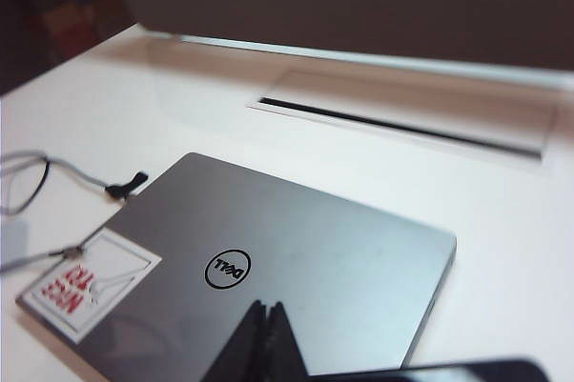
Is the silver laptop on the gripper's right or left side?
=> Relative to my fingers, the silver laptop is on my left.
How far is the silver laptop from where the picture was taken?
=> The distance from the camera to the silver laptop is 40.3 cm.
